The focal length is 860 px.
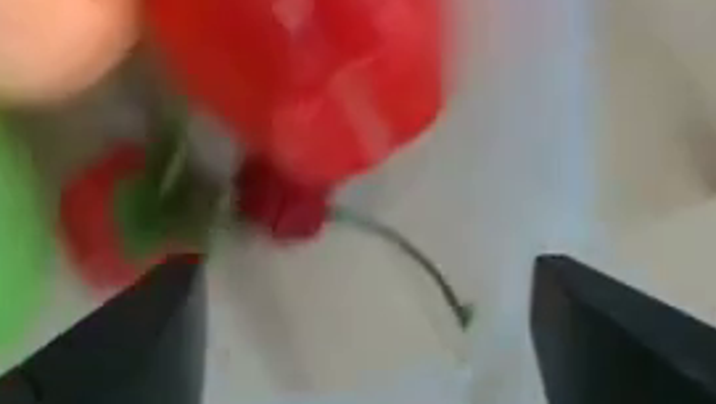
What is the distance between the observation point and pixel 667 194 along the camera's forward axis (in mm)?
227

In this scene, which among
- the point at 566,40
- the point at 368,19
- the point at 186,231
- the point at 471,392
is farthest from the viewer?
the point at 471,392

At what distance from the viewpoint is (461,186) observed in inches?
8.59

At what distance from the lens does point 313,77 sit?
0.478 feet

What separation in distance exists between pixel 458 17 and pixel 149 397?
150mm

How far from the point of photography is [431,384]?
0.23 metres

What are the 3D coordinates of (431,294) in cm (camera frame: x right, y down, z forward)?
(1.9, 2.3, 22.6)

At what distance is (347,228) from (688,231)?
90 mm

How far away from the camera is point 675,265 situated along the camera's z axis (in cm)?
23.3

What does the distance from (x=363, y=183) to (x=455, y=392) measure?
64mm

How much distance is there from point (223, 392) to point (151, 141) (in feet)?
0.23

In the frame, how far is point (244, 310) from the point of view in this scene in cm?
22.0

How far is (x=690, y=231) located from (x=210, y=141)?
0.417 feet

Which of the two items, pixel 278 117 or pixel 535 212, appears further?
pixel 535 212

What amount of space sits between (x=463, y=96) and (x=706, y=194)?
0.07 m

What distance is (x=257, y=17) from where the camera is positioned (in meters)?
0.15

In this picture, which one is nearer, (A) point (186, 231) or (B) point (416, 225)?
(A) point (186, 231)

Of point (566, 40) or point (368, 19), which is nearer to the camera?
point (368, 19)

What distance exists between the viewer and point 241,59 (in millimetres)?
149

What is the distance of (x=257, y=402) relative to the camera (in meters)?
0.23

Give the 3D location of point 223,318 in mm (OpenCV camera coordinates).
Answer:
(-34, 29, 220)

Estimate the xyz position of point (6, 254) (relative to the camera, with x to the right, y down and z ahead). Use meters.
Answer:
(-0.070, 0.011, 0.169)

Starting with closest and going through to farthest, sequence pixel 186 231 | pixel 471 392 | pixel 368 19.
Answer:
pixel 368 19, pixel 186 231, pixel 471 392
